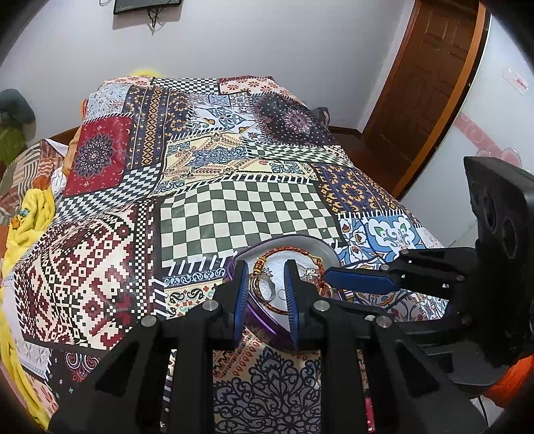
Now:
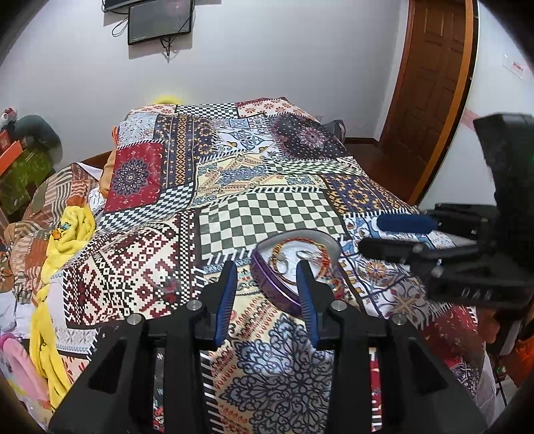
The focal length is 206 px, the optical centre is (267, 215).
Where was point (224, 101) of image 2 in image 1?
[205, 76]
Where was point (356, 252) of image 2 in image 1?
[353, 262]
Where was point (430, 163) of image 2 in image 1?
[416, 161]
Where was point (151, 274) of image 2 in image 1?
[100, 285]
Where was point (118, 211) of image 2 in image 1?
[77, 195]
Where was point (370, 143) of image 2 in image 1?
[352, 134]
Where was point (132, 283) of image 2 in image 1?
[79, 296]
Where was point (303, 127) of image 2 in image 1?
[290, 109]
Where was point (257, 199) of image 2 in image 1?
[235, 189]
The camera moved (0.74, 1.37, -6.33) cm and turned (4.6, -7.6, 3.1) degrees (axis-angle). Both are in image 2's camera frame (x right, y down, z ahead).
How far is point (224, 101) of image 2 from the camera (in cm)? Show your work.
In image 1: (205, 76)
Lens distortion: too large to triangulate
Depth by eye ~ 127.3 cm
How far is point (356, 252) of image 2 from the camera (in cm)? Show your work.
In image 1: (353, 262)
Lens distortion: too large to triangulate
Depth by eye ~ 26.4 cm
